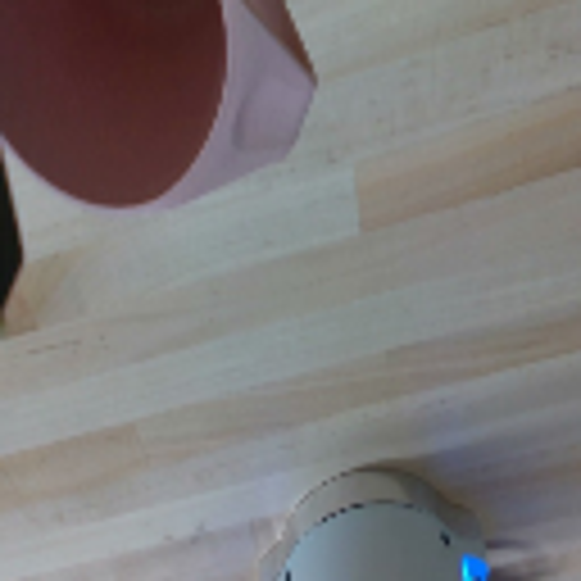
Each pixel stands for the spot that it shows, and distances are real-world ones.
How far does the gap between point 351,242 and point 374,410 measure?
108mm

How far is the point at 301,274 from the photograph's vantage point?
328 mm

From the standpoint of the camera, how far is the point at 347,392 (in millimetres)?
375

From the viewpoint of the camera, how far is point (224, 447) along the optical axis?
1.301 feet

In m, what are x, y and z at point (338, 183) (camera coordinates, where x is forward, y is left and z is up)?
(0.300, -0.025, 0.042)

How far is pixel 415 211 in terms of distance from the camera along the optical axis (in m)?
0.310

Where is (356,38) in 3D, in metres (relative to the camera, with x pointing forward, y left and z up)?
(0.264, -0.030, 0.088)

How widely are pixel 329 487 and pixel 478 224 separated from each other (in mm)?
182

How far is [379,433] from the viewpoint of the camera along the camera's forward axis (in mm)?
394

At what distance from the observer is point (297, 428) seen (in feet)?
1.281

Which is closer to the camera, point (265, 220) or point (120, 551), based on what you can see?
point (265, 220)

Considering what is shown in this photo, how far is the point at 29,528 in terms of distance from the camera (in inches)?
17.06

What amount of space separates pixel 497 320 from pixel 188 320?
19.0 centimetres

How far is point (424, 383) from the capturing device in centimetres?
37.3

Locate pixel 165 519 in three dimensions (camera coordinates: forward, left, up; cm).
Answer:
(43.3, 9.6, -13.3)

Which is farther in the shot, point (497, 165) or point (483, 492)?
point (483, 492)

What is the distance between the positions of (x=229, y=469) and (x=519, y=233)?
0.230 metres

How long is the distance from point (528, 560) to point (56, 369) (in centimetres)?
39.0

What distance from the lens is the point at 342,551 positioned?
39.1 cm

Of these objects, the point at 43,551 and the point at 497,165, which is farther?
the point at 43,551

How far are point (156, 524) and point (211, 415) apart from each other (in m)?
0.102
